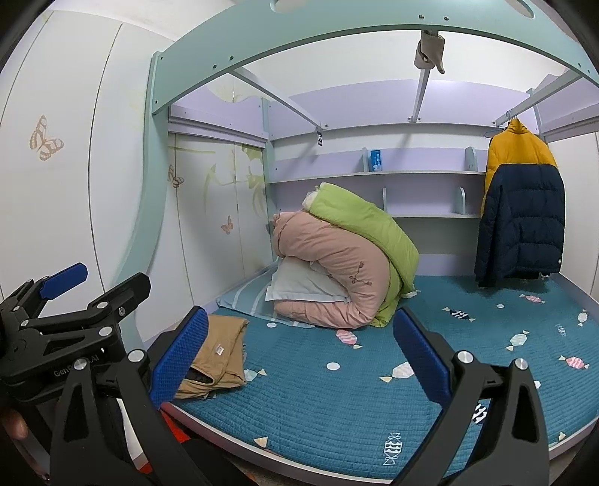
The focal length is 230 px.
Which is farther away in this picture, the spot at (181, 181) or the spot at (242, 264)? The spot at (242, 264), by depth.
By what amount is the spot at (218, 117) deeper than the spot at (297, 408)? My estimate is 45.4 cm.
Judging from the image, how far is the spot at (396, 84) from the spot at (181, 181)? It comes to 129.5 cm.
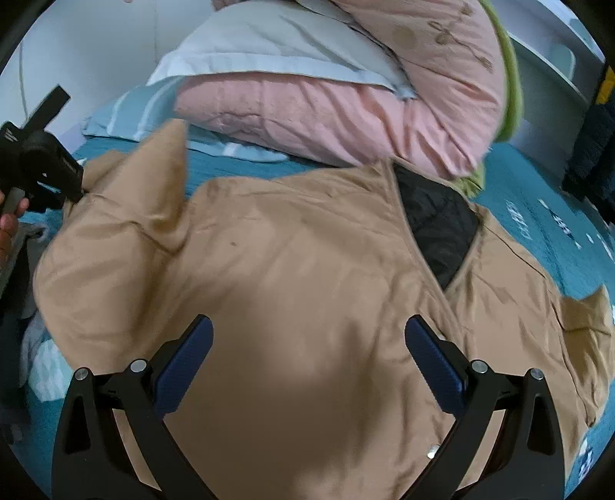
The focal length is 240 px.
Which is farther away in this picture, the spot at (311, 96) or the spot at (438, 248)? The spot at (311, 96), by depth.
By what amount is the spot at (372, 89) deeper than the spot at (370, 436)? My estimate is 10.9 cm.
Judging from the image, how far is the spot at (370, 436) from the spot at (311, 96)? It comes to 31.6 cm.
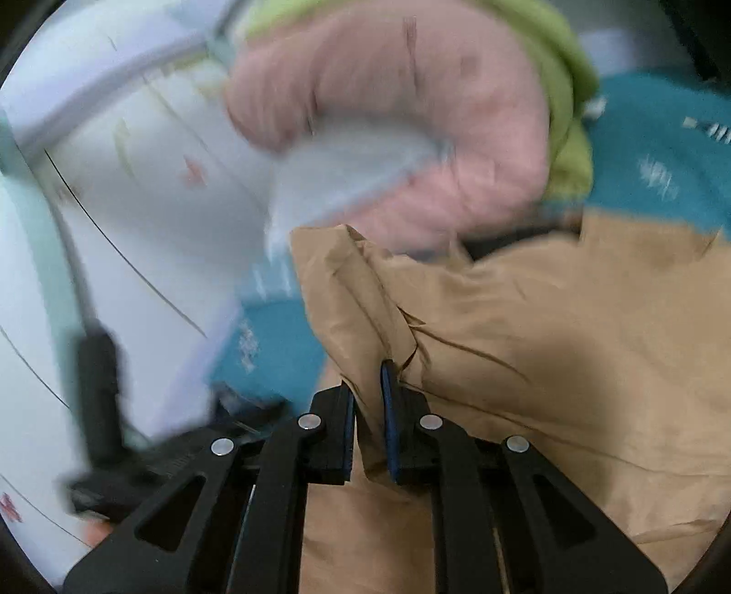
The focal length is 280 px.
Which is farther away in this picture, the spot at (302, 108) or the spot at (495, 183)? The spot at (302, 108), by depth.
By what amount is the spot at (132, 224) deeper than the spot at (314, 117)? My estimate is 14.9 cm.
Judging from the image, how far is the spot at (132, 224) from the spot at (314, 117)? It comes to 54.1 cm.
